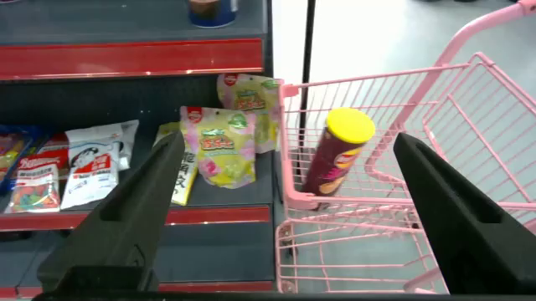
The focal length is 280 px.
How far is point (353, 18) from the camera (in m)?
2.495
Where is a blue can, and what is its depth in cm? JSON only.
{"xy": [213, 12], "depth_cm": 33.4}
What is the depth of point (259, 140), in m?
0.724
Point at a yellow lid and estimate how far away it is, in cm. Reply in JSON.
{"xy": [350, 124], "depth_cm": 39.2}
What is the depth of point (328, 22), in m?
2.454
